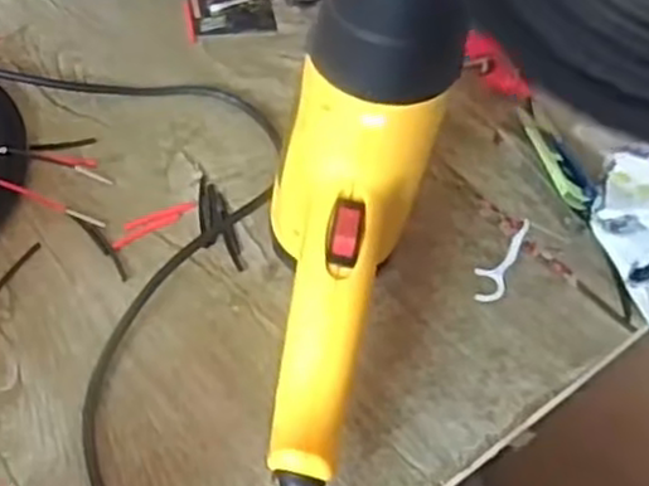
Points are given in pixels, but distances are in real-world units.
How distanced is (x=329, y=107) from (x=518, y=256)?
0.189 metres

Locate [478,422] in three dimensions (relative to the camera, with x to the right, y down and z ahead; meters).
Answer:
(0.071, 0.088, 0.471)

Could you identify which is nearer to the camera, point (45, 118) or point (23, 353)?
point (23, 353)

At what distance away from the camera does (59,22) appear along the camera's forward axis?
59.5cm

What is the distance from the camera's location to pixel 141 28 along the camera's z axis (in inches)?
23.82

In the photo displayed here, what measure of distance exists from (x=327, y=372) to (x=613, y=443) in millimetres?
643

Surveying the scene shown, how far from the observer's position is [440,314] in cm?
50.4

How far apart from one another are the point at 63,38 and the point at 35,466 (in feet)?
1.032

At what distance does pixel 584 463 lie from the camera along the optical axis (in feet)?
3.289

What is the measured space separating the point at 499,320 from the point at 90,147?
0.859ft

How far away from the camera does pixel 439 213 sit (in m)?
0.549

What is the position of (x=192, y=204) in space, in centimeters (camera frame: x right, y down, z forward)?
(-8.2, -2.3, 51.8)

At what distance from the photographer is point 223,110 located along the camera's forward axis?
56.7 centimetres

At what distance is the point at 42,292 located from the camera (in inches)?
18.36

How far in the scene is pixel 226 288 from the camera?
49.1 centimetres

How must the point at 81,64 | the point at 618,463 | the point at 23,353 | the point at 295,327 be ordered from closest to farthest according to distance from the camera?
the point at 295,327 → the point at 23,353 → the point at 81,64 → the point at 618,463

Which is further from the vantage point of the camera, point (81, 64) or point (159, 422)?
point (81, 64)

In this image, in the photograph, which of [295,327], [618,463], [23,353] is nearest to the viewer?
[295,327]

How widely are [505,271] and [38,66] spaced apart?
0.328m

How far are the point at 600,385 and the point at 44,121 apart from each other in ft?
2.059

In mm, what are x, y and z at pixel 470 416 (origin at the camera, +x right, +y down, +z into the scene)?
(68, 86, 473)

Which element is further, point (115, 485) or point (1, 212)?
point (1, 212)

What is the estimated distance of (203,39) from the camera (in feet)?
1.999
